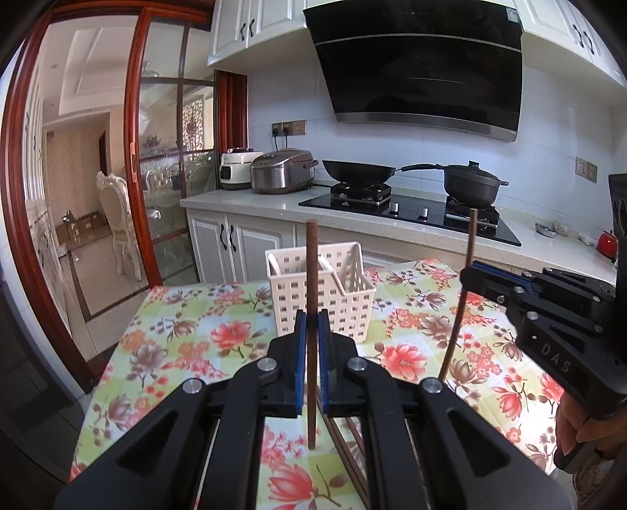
**Question:** What's the depth of pixel [424, 336] in this frame?
[1] 81.3cm
[2] 18.1cm
[3] 38.4cm
**Answer:** 3

**Question:** What's the depth of pixel [419, 343] in this frame?
[1] 53.5cm
[2] 37.1cm
**Answer:** 2

**Question:** What's the depth of pixel [358, 124] in this frame?
[1] 229.0cm
[2] 113.7cm
**Answer:** 2

**Question:** What's the depth of pixel [169, 333] in this frame?
[1] 20.5cm
[2] 38.5cm
**Answer:** 2

**Question:** What's the depth of pixel [161, 175] in this frame?
[1] 199.7cm
[2] 118.4cm
**Answer:** 2

**Question:** What's the depth of pixel [252, 69] in this frame?
[1] 663.1cm
[2] 121.6cm
[3] 214.0cm
[4] 376.7cm
**Answer:** 2

**Question:** In this picture, how far from the camera is pixel [234, 202]?
[1] 51.4cm
[2] 102.9cm
**Answer:** 2

**Question:** What is the true 3D distance from pixel [419, 343] to pixel [161, 175]?
[1] 313.3cm
[2] 150.1cm
[3] 1364.4cm
[4] 653.8cm
**Answer:** 2

